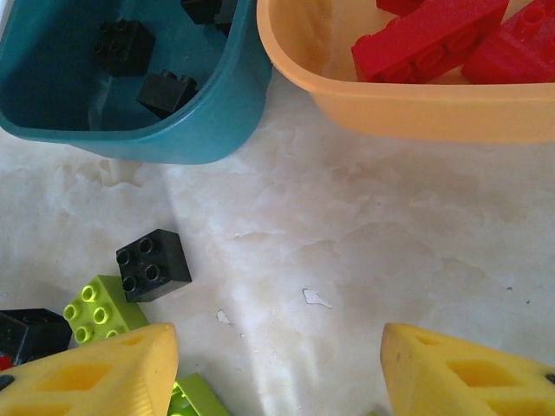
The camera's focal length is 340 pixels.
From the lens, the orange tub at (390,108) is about 5in away.
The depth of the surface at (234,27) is 6in.
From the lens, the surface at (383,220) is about 7in away.
